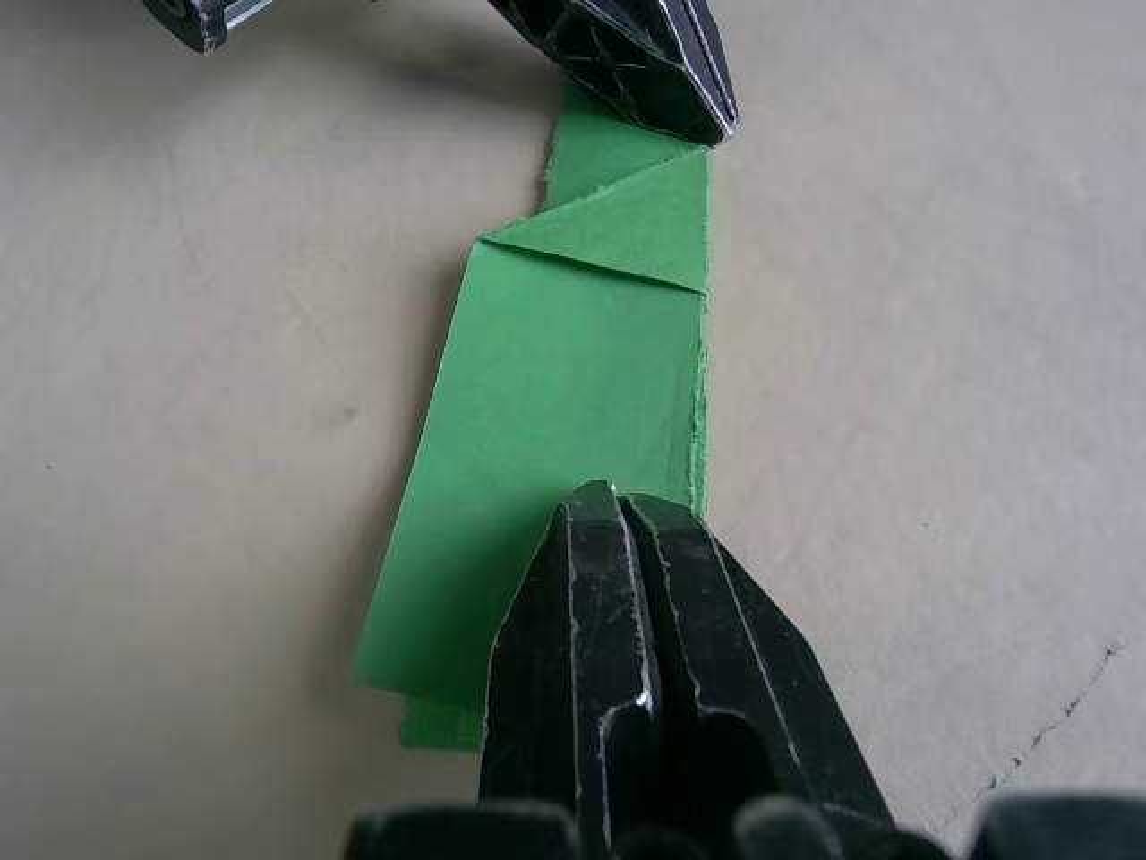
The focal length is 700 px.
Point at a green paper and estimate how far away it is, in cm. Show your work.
Pixel: (570, 375)
Edges: (431, 400), (702, 477)
Apparent size = sqrt((702 - 431)^2 + (477 - 400)^2) = 282 px
True size: about 4.3 cm
Depth = focal length * true size / apparent size = 700 * 4.3 / 282 = 10.7 cm
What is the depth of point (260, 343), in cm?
12.3
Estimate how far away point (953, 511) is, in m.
0.11
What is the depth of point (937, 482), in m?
0.11
